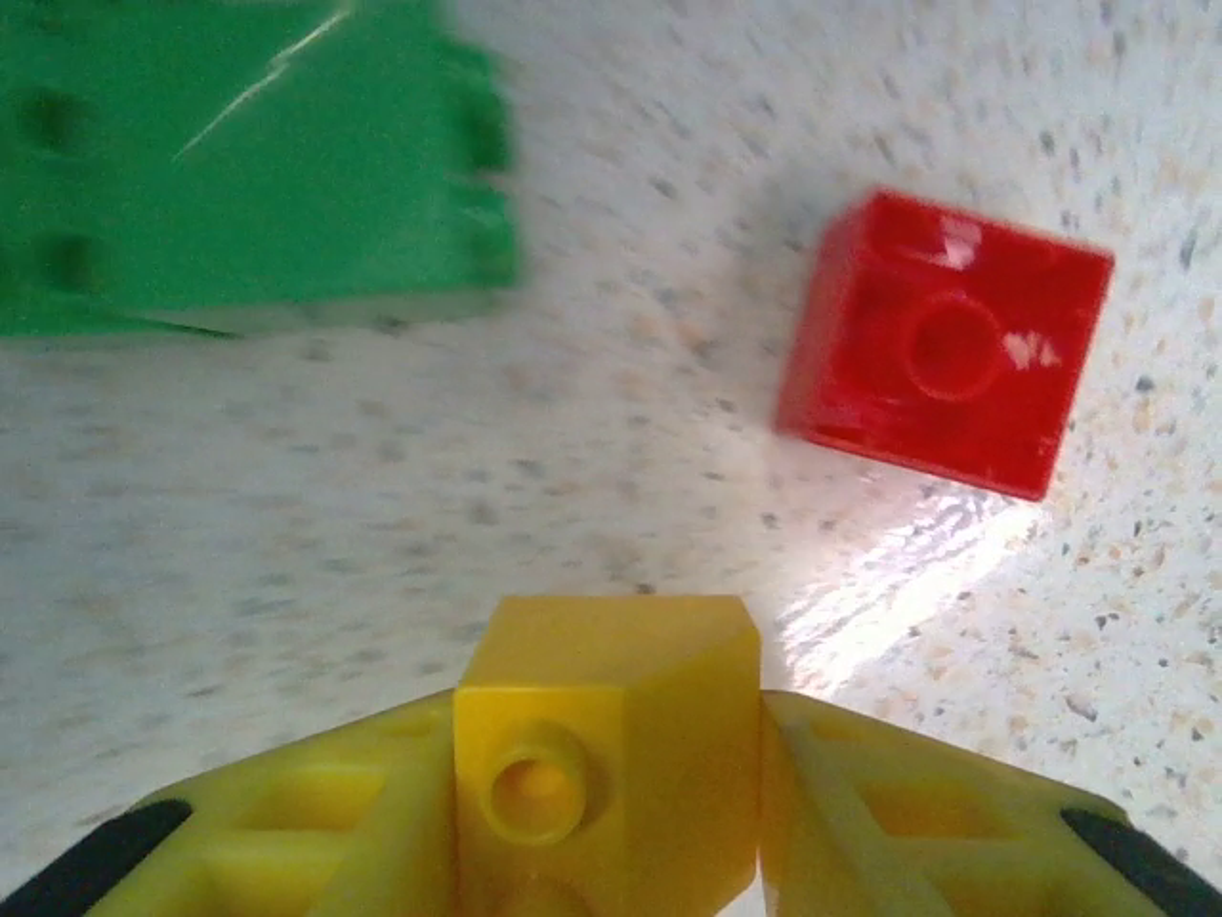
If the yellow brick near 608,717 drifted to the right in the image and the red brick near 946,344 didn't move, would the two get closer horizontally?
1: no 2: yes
2
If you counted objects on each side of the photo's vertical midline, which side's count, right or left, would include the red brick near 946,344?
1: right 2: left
1
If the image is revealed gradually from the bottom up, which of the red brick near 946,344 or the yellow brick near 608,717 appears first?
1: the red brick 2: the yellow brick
2
